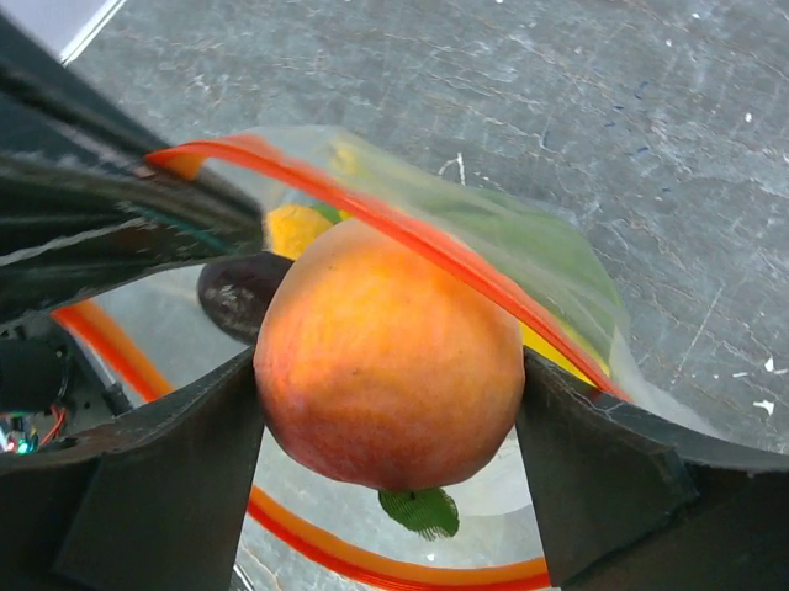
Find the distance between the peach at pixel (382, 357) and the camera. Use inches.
4.1
